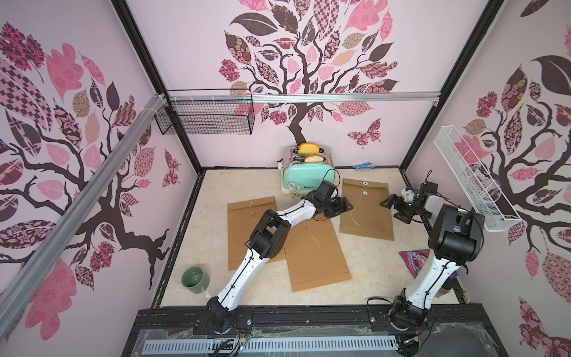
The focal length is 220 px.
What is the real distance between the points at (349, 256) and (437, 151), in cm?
58.2
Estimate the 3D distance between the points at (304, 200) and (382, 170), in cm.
67.0
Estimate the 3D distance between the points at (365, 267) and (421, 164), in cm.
67.2
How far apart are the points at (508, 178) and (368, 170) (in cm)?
60.4
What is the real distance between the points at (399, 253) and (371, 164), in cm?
52.6
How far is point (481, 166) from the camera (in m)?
0.768
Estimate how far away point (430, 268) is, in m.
0.583
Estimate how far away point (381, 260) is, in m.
0.895
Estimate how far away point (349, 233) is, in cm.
97.4
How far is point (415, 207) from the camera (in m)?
0.849
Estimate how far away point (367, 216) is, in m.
1.026
